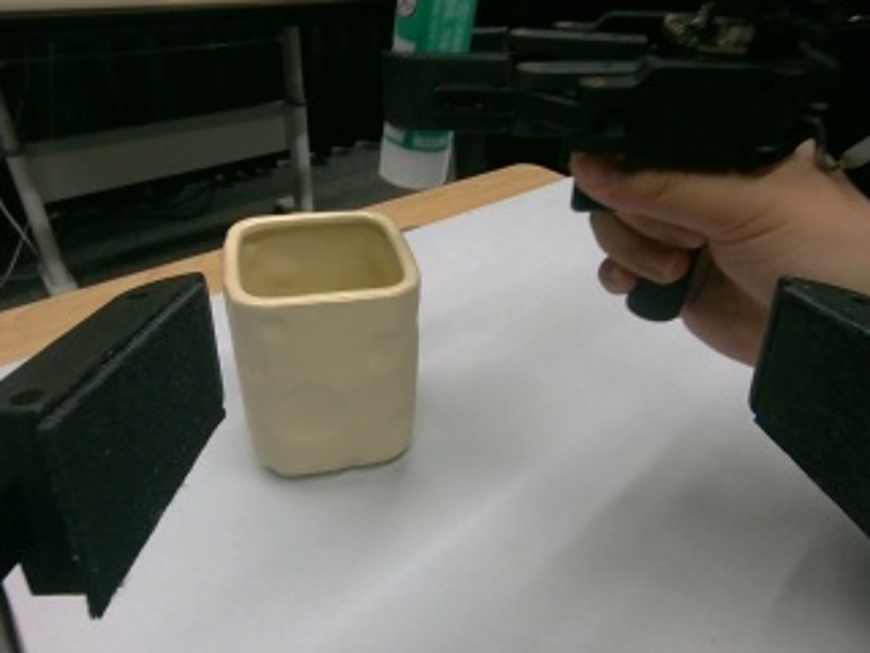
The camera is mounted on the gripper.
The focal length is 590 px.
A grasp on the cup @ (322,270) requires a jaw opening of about 0.078 meters.
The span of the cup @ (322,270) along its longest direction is 0.129 meters.
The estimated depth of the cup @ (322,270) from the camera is 0.315 meters.
